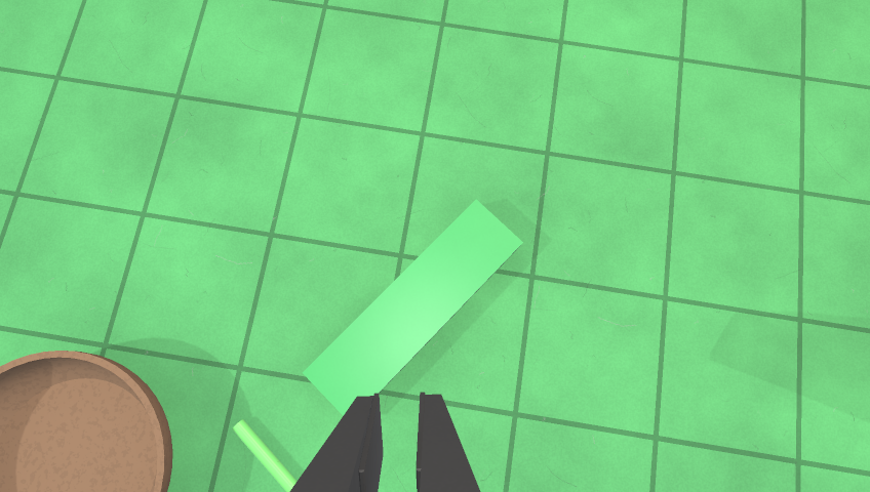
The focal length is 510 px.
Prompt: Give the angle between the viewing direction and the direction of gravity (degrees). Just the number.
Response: 12

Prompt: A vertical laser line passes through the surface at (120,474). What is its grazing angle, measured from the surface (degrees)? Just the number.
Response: 90

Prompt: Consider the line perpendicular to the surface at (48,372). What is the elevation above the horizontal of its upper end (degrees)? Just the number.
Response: 39

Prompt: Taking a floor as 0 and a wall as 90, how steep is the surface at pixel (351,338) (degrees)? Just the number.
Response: 0

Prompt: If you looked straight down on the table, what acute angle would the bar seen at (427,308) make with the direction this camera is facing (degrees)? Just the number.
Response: 42

